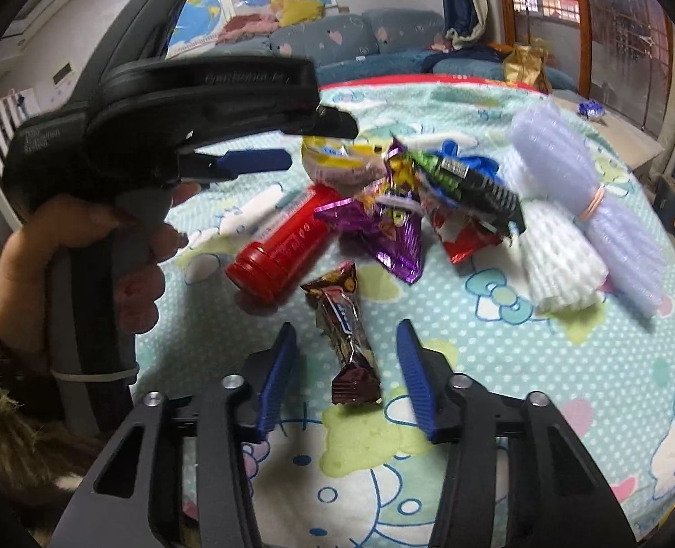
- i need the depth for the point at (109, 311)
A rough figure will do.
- That's 79 millimetres.
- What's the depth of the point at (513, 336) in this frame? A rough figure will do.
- Roughly 112 millimetres from the viewpoint.
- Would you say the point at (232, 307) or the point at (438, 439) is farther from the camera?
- Looks like the point at (232, 307).
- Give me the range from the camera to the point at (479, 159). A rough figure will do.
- Depth: 171 millimetres.
